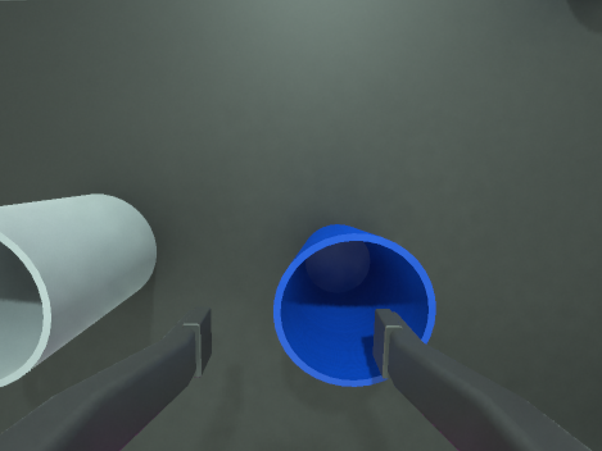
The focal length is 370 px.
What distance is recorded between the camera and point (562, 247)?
235 mm

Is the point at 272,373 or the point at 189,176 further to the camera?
the point at 272,373

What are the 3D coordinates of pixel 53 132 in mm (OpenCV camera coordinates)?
(-152, -57, 228)

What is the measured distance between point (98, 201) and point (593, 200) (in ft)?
0.983

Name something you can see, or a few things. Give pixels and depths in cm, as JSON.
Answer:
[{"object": "mug", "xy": [67, 270], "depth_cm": 15.2}, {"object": "cup", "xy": [347, 303], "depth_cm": 22.3}]

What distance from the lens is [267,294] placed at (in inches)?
9.54

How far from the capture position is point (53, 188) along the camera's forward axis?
23.3 cm

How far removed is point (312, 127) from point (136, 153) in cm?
11.0

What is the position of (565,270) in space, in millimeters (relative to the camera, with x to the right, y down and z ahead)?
(171, 30, 237)

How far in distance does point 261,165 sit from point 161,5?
0.107 meters

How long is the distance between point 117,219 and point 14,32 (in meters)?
0.129

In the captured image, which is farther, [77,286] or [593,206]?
[593,206]

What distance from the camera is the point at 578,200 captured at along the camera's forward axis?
9.04 inches

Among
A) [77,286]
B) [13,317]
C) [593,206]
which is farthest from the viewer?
[593,206]

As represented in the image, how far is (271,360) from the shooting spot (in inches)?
9.84

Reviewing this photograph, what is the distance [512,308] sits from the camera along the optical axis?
0.792 ft

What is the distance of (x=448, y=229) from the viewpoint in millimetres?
234

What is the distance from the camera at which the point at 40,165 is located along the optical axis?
23.1cm
